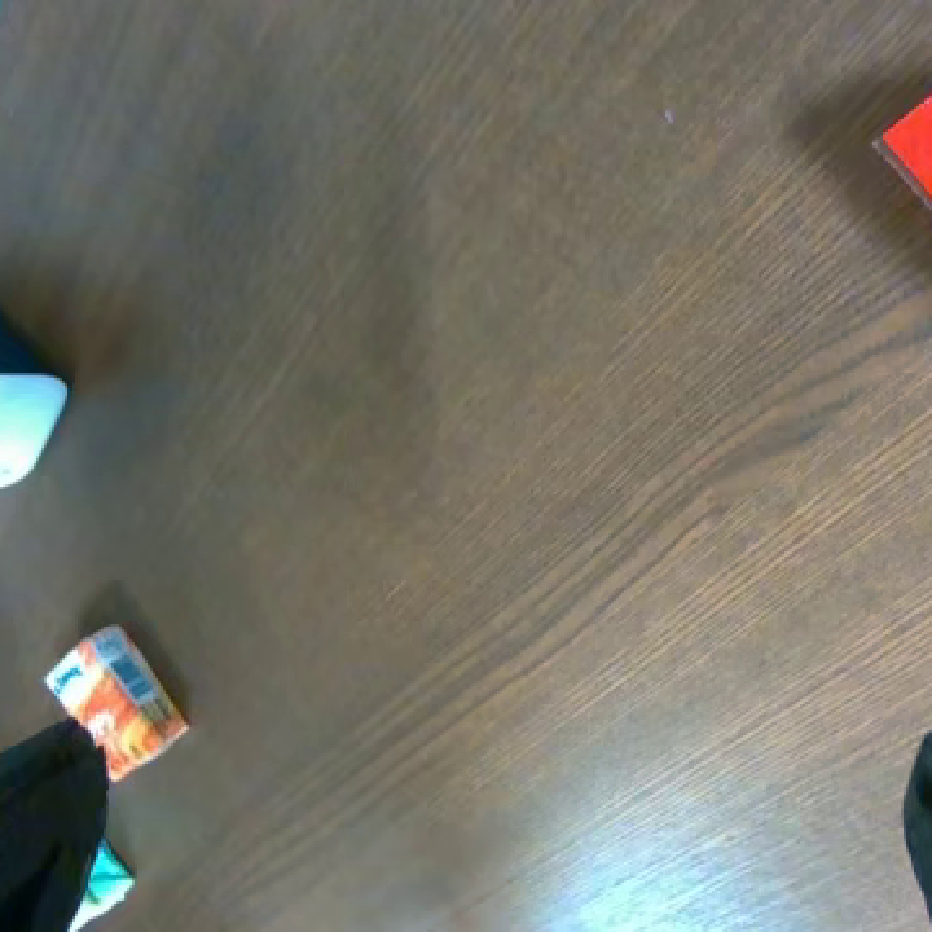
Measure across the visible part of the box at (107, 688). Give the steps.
Physical size ≈ 7.6 cm
Edge pixels: (77, 645), (156, 758)
Apparent size = √((156 − 77)² + (758 − 645)²) = 138 px
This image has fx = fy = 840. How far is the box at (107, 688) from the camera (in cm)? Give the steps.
Distance = focal length × physical size ÷ apparent size = 840 × 7.6 ÷ 138 = 46.3 cm
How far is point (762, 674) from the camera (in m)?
0.324
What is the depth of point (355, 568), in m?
0.398
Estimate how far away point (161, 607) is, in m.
0.465
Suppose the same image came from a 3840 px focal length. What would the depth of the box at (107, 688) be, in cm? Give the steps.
Distance = focal length × physical size ÷ apparent size = 3840 × 7.6 ÷ 138 = 211.5 cm
